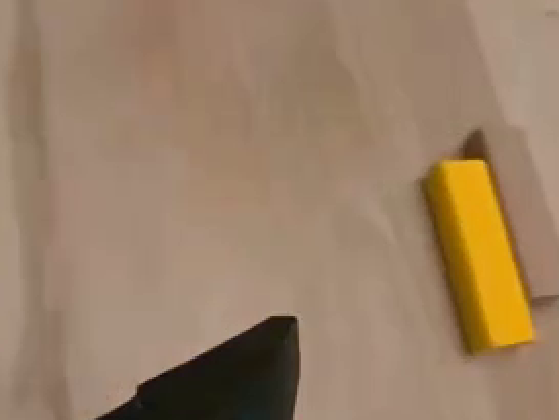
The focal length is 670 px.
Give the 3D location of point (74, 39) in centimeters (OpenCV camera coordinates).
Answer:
(-6.9, -5.9, 24.7)

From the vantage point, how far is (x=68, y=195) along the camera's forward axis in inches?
8.84

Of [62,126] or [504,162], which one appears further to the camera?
[504,162]

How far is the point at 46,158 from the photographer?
0.746ft

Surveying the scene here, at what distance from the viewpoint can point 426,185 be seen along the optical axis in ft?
0.863

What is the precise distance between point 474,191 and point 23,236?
6.16 inches

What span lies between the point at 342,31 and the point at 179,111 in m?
0.083

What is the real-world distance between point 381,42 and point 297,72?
4.6 centimetres

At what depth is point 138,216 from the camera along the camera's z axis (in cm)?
22.8

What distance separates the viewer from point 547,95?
30.7 cm

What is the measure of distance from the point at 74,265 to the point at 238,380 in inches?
5.82

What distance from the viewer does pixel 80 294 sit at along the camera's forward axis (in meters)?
0.213

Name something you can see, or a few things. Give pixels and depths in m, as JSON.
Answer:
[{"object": "tan block", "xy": [527, 242], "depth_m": 0.252}, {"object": "yellow block", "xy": [478, 255], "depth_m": 0.242}]

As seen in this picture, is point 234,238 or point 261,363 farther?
point 234,238

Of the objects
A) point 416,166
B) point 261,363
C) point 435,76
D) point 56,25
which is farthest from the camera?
point 435,76

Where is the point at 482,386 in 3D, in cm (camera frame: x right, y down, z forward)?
(7.5, 6.6, 23.7)

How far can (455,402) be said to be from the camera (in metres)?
0.232

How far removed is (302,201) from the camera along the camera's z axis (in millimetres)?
247
